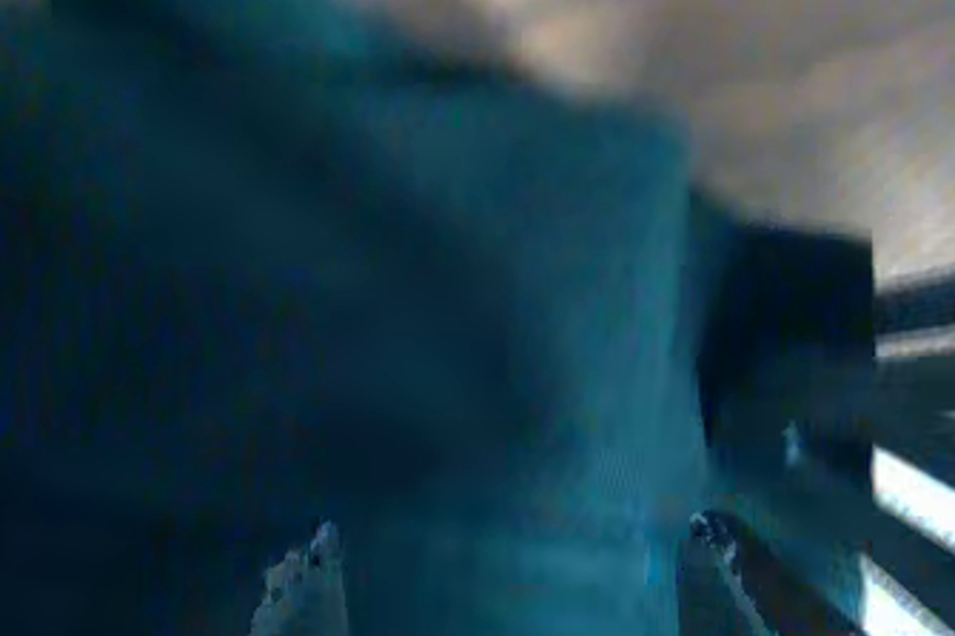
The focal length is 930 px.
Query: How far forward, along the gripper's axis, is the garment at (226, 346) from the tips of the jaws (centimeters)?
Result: roughly 5.1cm
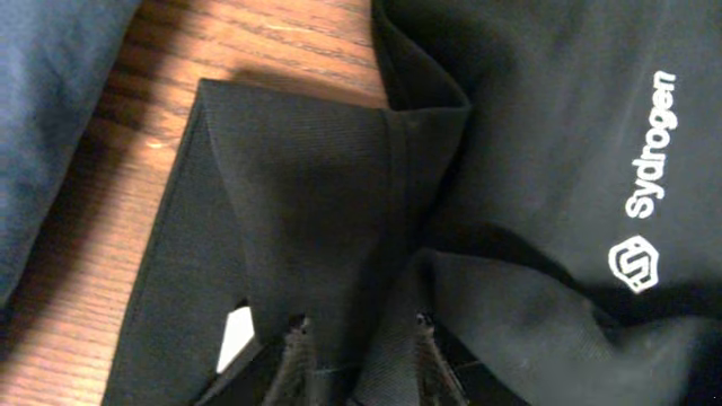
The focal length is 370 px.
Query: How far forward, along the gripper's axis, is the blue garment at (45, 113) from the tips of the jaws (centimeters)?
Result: roughly 3.4cm
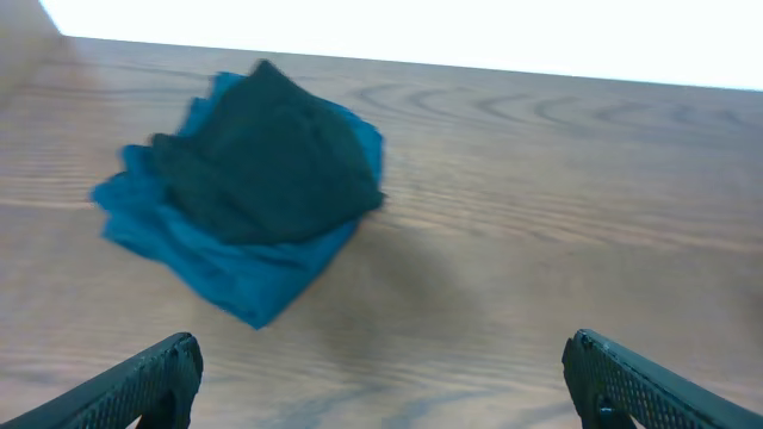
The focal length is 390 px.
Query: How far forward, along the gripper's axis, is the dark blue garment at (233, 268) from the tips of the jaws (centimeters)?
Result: roughly 24.1cm
